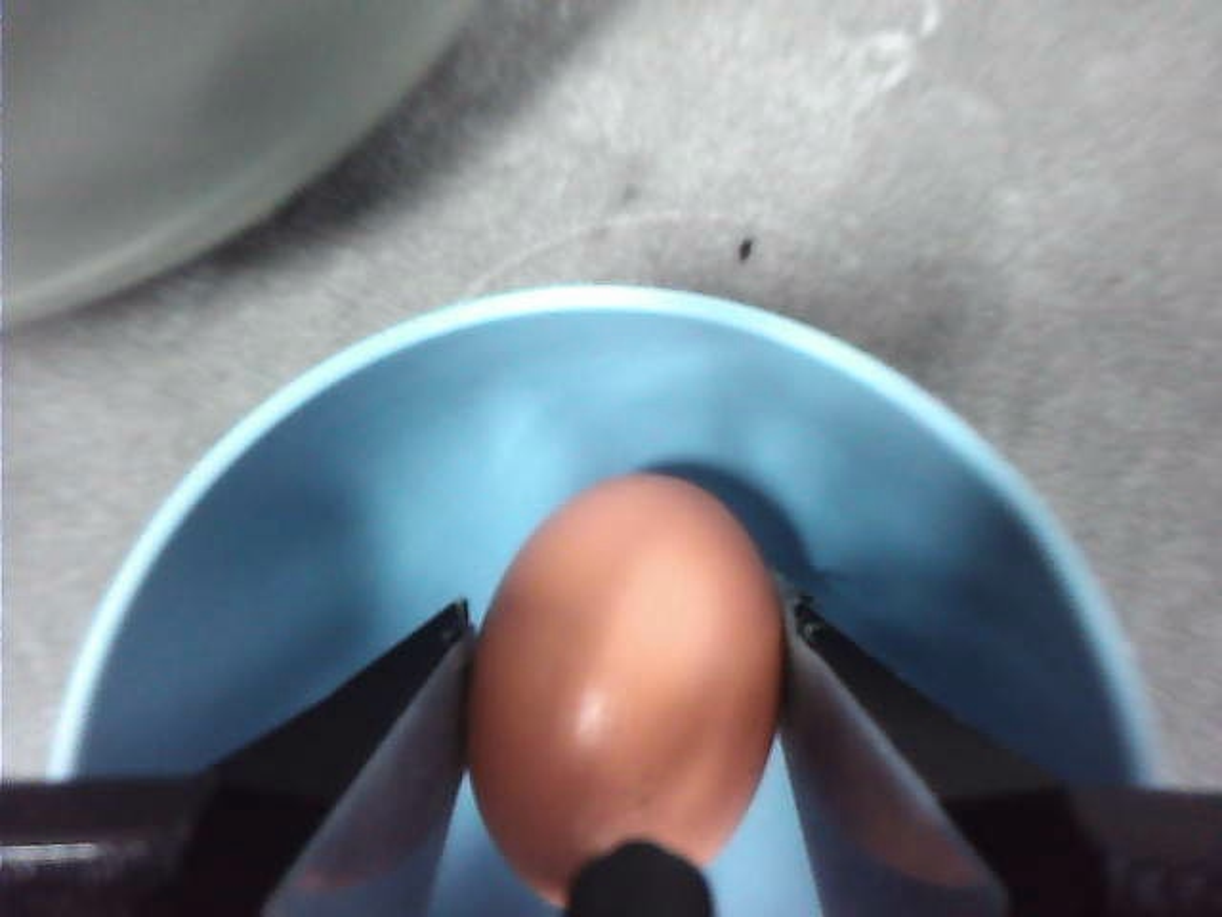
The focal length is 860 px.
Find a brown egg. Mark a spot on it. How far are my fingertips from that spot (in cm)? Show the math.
Where the fingertips would meet: pixel (625, 621), depth ≈ 13.4 cm
Brown egg: pixel (625, 679), depth ≈ 9.8 cm
Ahead = object depth - fingertip depth = 9.8 - 13.4 = -3.6 cm
Right of the fingertips ≈ 0.0 cm
Down from the fingertips ≈ 0.0 cm
Total distance = √(ahead² + right² + down²) = √((-3.6)² + 0.0² + 0.0²) = 3.6 cm
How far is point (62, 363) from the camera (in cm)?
16.4
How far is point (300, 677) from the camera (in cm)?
12.7
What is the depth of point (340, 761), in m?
0.08
